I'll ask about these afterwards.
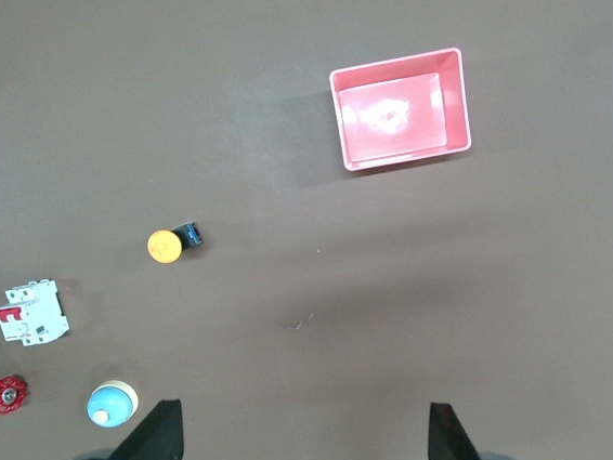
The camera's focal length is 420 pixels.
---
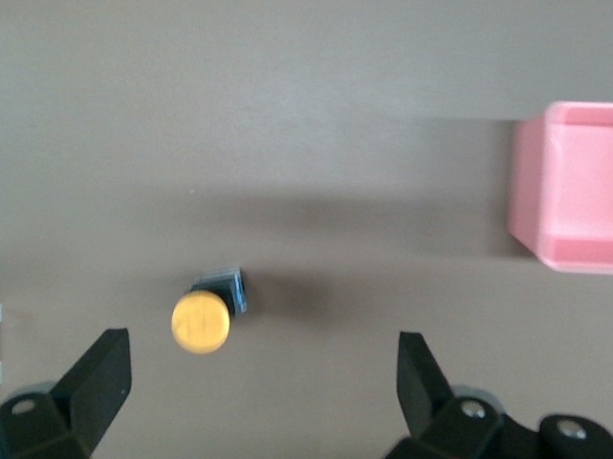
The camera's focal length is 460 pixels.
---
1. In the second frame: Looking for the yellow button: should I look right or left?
Left
